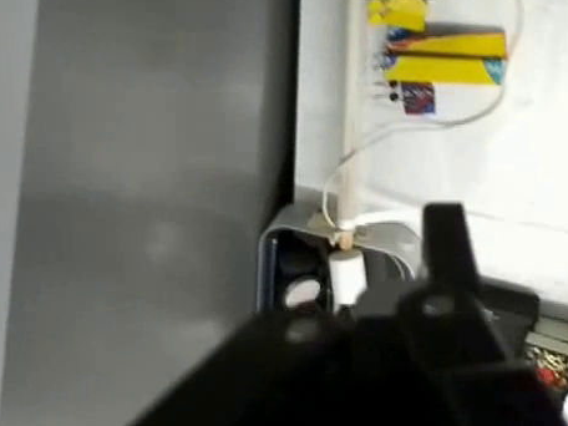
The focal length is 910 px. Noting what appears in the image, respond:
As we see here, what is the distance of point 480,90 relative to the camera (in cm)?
74.3

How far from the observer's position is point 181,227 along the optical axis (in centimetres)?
69.3

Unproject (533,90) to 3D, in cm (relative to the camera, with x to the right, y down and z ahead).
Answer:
(20.4, -10.0, 72.7)

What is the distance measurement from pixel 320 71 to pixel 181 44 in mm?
204

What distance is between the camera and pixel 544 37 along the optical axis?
701 mm

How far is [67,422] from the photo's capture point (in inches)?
23.67

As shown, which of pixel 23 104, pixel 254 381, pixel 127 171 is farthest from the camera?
pixel 127 171

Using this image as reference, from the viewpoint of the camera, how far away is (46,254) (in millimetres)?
517

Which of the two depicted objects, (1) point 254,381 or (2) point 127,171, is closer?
(1) point 254,381

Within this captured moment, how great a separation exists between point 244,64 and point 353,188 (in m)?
0.155

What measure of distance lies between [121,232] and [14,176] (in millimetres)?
378

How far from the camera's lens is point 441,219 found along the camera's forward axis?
0.519ft

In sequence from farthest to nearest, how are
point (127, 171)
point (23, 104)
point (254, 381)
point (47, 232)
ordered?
point (127, 171), point (47, 232), point (23, 104), point (254, 381)

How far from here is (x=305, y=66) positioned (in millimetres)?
789

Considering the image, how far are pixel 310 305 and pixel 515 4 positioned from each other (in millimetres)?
354

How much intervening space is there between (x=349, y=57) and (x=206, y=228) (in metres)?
0.182

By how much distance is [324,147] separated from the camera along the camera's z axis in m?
0.826

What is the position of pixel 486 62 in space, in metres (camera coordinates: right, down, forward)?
(0.163, -0.121, 0.720)

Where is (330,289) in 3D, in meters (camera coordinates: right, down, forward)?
(0.044, 0.070, 0.842)

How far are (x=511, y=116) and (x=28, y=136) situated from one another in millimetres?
422

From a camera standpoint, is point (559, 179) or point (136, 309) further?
point (559, 179)

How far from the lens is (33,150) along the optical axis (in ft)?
1.579

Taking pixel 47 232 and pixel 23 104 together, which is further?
pixel 47 232
